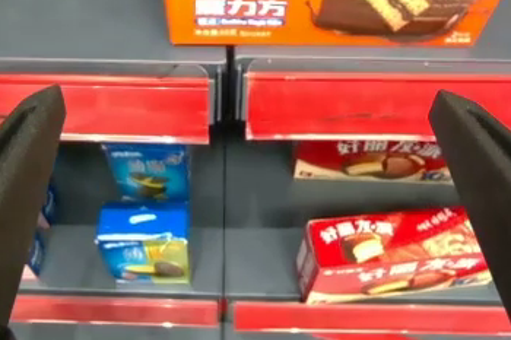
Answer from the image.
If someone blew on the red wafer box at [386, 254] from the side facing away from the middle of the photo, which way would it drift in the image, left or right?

left

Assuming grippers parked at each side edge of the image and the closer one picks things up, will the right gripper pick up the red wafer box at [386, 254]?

yes

